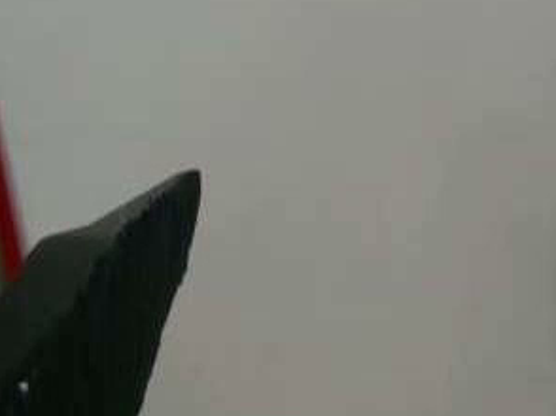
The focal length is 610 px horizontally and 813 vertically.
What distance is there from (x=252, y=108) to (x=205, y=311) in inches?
6.15

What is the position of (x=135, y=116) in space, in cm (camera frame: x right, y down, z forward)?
(-11.7, -5.9, 55.3)

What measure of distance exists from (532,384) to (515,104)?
19.1 cm

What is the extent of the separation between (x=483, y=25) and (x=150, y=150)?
0.959 ft

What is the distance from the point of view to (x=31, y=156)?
1.949 ft

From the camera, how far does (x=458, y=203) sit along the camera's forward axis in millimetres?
491

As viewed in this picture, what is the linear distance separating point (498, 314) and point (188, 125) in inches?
11.46

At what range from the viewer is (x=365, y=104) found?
492 millimetres

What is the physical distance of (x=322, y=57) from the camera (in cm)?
49.2

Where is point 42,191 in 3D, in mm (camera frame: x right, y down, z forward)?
(-207, -11, 601)

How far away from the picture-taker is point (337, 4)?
476 millimetres

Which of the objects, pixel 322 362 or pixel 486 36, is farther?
pixel 322 362

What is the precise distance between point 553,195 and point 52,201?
1.449 ft

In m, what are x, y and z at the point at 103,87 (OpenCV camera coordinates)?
(-0.143, -0.077, 0.555)

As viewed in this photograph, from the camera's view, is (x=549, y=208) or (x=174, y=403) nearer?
(x=549, y=208)

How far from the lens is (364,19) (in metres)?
0.474

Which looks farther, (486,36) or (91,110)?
(91,110)

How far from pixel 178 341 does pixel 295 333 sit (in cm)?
11.5

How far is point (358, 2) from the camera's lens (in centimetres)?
47.2

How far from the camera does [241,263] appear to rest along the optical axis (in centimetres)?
56.5

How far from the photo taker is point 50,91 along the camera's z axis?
57.0cm
